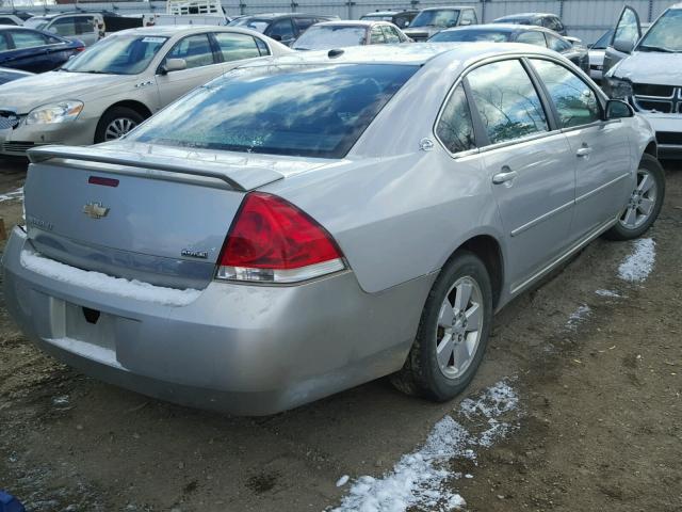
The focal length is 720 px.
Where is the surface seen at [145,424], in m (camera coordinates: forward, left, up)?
(3.20, 0.87, -0.74)

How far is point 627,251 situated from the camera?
5461 millimetres

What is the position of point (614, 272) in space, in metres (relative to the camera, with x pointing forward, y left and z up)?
(5.05, -1.91, -0.12)

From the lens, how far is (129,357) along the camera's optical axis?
2.60m

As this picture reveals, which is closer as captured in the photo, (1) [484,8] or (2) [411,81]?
(2) [411,81]

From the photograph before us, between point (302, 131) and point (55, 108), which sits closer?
point (302, 131)

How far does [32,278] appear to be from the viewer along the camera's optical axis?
292 cm

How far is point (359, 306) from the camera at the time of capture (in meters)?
2.66

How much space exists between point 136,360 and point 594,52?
14561mm

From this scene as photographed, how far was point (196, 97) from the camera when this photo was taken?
12.6ft

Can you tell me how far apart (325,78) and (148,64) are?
19.4ft

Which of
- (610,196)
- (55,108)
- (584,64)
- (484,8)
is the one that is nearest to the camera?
(610,196)

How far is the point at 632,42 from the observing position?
905 centimetres

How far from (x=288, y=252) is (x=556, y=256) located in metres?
2.24

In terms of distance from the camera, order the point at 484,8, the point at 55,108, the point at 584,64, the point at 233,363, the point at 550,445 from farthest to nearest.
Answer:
1. the point at 484,8
2. the point at 584,64
3. the point at 55,108
4. the point at 550,445
5. the point at 233,363

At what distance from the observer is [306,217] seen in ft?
8.36

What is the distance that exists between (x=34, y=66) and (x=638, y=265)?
1102cm

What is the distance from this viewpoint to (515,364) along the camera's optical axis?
12.3 feet

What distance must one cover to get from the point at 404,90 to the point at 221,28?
7.22 meters

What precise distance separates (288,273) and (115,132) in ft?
21.5

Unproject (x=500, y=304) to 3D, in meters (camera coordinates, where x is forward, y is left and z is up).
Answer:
(3.71, -0.82, -0.25)

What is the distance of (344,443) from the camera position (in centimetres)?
304

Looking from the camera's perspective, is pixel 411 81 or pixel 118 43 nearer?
pixel 411 81
